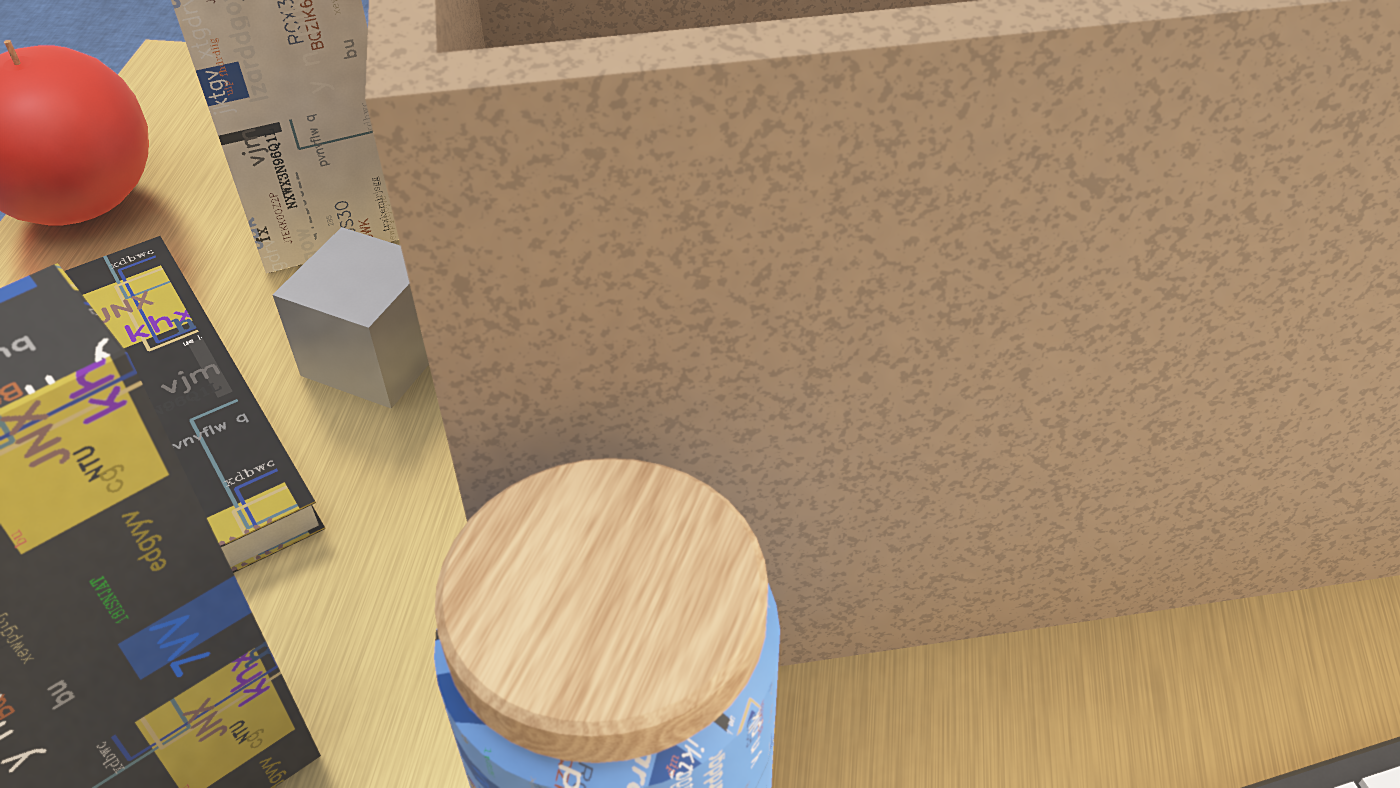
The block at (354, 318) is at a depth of 45.5 centimetres.
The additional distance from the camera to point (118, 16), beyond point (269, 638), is 147.9 centimetres.
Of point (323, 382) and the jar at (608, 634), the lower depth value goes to the jar at (608, 634).
